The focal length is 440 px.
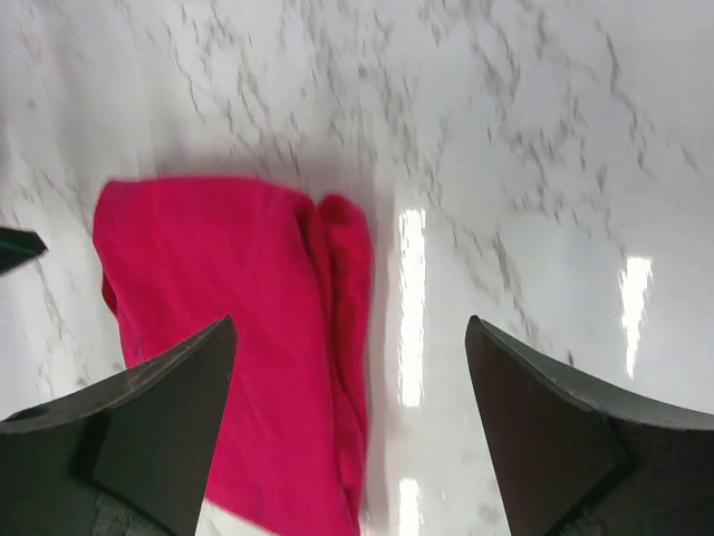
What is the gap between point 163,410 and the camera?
0.307 ft

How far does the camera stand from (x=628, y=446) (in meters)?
0.061

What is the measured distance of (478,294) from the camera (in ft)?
0.744

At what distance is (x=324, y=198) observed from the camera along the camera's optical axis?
0.246 m

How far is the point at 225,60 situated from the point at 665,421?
27.5cm

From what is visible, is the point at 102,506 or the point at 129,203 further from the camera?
the point at 129,203

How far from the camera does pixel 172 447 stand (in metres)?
0.097

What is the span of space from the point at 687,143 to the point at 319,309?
174 millimetres

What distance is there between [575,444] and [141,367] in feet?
0.304

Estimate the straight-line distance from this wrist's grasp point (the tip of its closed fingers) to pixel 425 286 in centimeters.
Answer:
9.9

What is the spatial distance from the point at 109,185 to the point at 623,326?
0.996 feet

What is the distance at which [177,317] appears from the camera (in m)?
0.273

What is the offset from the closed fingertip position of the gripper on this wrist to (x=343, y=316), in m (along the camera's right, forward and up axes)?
(-0.004, 0.087, -0.005)

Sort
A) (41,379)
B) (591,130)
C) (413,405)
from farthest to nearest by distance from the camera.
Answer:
1. (41,379)
2. (413,405)
3. (591,130)

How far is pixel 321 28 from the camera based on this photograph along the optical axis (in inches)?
9.03

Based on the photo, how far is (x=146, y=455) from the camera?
0.086 meters

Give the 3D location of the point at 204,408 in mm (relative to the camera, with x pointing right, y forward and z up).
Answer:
(-41, 118, -38)

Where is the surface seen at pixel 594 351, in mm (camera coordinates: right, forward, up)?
(115, 208, -39)

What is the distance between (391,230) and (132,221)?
0.158 meters

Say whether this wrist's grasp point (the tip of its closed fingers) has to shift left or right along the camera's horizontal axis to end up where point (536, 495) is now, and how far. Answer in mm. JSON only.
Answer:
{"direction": "right", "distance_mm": 41}

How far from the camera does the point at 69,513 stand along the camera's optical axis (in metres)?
0.065

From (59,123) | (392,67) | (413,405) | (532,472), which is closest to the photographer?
(532,472)

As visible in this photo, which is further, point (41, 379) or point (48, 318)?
point (41, 379)

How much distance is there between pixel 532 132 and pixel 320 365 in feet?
0.501

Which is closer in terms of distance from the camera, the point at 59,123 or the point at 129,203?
the point at 129,203

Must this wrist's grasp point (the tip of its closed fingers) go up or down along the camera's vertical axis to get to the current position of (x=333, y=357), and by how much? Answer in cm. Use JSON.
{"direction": "down", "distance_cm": 2.7}

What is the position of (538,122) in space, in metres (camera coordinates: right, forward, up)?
(0.083, 0.196, 0.066)
